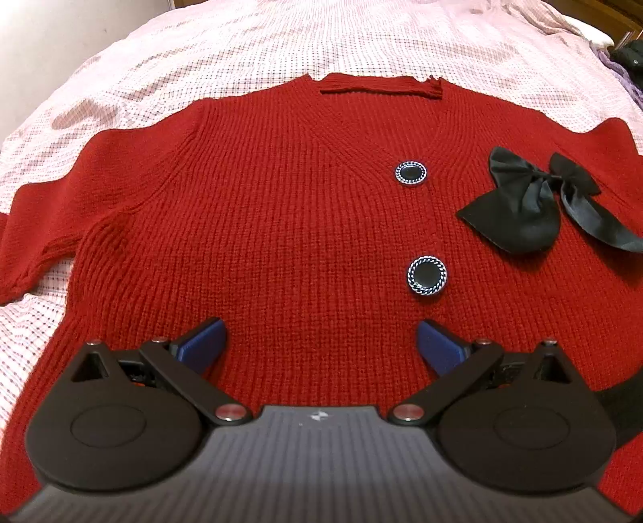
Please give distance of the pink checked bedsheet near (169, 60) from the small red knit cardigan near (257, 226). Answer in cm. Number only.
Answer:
44.7
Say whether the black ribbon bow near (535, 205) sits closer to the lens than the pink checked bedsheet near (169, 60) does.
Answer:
yes
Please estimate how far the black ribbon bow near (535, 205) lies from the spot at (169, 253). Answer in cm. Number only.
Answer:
24.0
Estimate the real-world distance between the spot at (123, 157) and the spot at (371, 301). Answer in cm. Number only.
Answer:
23.9
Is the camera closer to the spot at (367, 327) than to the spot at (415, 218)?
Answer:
yes
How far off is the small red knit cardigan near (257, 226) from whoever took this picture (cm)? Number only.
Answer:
17.4
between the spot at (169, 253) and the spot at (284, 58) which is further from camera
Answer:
spot at (284, 58)
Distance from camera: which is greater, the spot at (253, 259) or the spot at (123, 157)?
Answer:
spot at (123, 157)
